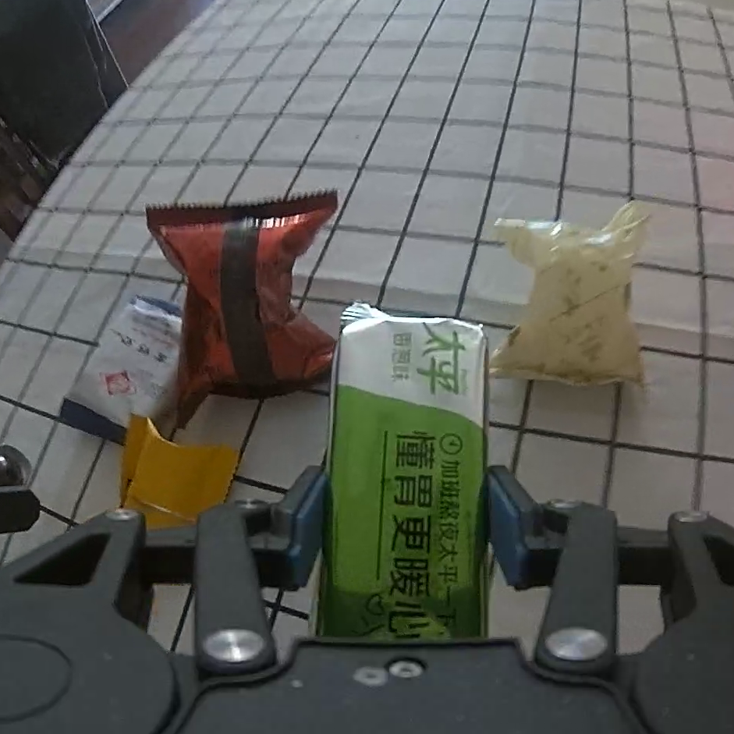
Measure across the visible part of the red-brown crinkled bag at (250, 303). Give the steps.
Actual size ≈ 8.5 cm
Opposite edges: (241, 203), (259, 398)
Size in pixels = √((259 − 241)² + (398 − 203)²) = 196 px
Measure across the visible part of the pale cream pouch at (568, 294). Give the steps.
Actual size ≈ 6.3 cm
Opposite edges: (566, 384), (570, 224)
Size in pixels = √((570 − 566)² + (384 − 224)²) = 160 px
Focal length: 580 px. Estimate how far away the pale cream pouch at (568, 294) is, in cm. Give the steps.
Depth = focal length × actual size ÷ size in pixels = 580 × 6.3 ÷ 160 = 22.8 cm
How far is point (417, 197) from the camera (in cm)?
30.9
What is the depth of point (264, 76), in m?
0.399
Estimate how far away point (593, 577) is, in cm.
6.9
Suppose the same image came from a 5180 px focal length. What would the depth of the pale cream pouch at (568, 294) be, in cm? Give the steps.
Depth = focal length × actual size ÷ size in pixels = 5180 × 6.3 ÷ 160 = 204.0 cm
